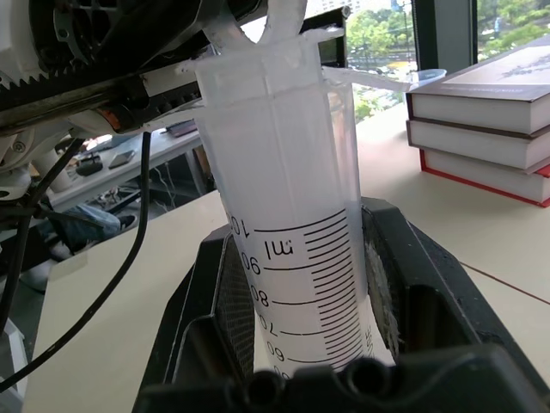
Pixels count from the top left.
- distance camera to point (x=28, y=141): 6.8 in.
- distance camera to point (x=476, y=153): 14.8 in.
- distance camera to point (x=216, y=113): 2.6 in.
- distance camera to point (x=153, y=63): 3.7 in.
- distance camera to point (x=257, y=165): 2.7 in.
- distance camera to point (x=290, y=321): 3.3 in.
